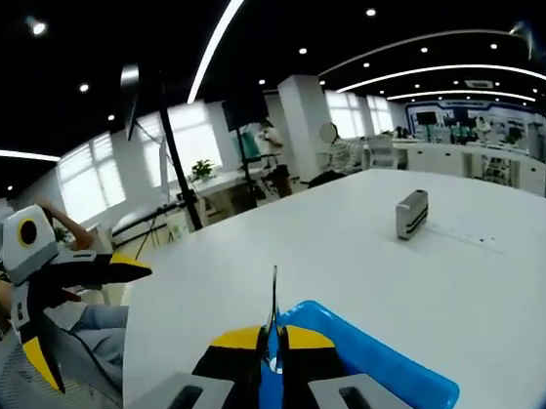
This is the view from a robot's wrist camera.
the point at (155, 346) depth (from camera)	0.20 m
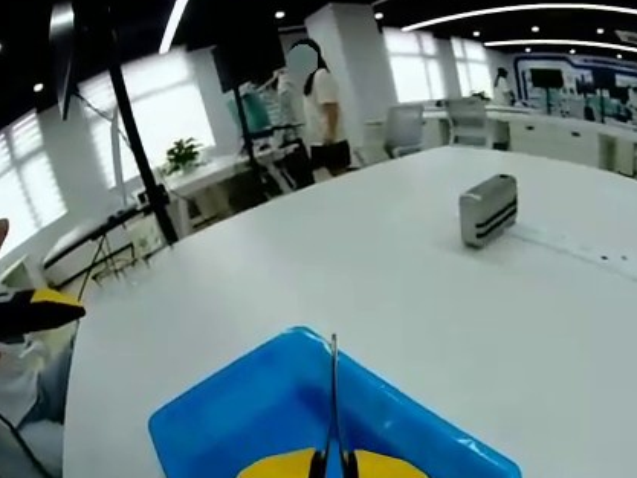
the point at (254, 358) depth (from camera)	0.19 m
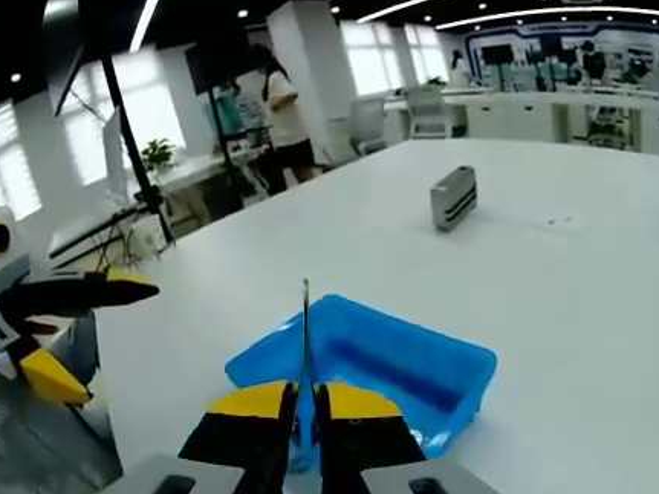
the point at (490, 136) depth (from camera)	2.28 m
